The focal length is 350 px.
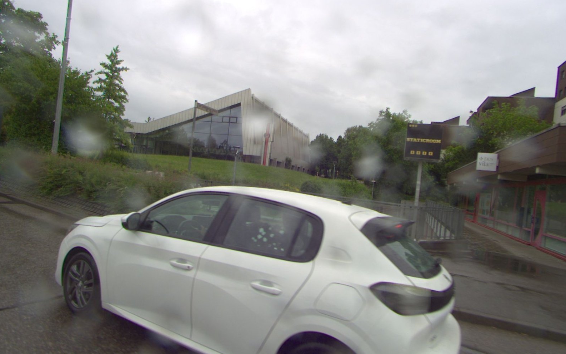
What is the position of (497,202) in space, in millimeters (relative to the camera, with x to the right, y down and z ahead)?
(12830, 1476, 21454)

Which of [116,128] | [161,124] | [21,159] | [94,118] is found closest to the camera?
[21,159]

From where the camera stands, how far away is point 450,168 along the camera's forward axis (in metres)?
37.4

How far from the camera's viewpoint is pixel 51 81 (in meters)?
14.1

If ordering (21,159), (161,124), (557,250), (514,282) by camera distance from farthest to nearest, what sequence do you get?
(161,124), (557,250), (21,159), (514,282)

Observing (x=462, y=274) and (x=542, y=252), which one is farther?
(x=542, y=252)

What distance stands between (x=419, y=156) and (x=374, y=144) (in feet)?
110

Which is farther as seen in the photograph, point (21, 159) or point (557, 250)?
point (557, 250)

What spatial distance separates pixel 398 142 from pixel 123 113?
30.2 m

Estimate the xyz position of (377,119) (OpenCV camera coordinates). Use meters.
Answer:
(12.06, -7.07, 45.72)

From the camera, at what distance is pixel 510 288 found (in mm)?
6788

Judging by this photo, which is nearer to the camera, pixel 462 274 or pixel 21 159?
pixel 462 274

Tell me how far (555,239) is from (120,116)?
31021 mm

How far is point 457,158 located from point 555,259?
2664cm

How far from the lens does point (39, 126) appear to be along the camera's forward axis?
565 inches

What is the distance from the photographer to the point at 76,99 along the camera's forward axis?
14342 mm

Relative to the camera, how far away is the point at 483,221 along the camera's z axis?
25.4m

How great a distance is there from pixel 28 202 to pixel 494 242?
16955 millimetres

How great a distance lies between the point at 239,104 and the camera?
215 ft

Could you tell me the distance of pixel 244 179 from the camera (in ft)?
128

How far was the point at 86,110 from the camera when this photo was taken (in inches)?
561

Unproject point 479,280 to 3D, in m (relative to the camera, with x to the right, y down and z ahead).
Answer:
(3.93, 1.99, 7.15)

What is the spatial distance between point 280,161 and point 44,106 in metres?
63.2
